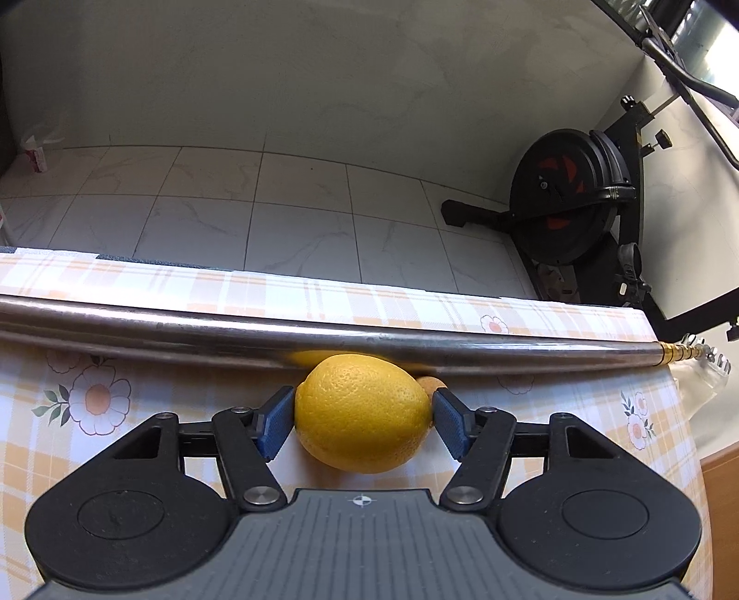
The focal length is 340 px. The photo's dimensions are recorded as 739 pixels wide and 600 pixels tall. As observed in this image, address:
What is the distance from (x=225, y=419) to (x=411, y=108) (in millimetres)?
1167

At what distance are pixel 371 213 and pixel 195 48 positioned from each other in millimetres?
792

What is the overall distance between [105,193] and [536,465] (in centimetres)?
117.9

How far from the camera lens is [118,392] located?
144mm

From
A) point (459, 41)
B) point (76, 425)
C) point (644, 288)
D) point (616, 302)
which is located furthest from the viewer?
point (459, 41)

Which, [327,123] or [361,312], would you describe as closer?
[361,312]

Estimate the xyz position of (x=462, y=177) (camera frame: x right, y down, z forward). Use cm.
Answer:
(39.3, -53.0, 125.6)

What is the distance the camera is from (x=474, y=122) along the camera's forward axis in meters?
1.043

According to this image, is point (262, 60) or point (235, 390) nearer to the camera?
point (235, 390)

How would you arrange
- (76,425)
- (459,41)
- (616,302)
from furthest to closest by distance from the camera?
1. (459,41)
2. (616,302)
3. (76,425)

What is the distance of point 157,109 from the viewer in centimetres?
84.4

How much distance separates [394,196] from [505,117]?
517 mm

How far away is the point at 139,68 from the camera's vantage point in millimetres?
701

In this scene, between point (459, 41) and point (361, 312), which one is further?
point (459, 41)

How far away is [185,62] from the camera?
740mm

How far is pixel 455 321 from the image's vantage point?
0.256m

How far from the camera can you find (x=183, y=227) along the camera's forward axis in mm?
821

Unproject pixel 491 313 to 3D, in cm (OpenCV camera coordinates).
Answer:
(10.7, 0.1, 27.5)

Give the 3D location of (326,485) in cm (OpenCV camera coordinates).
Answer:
(-1.8, 8.6, 15.7)

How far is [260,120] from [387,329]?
3.528ft

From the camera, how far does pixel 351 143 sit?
3.616 ft

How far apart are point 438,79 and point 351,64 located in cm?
28.3

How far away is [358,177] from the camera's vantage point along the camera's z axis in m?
1.153
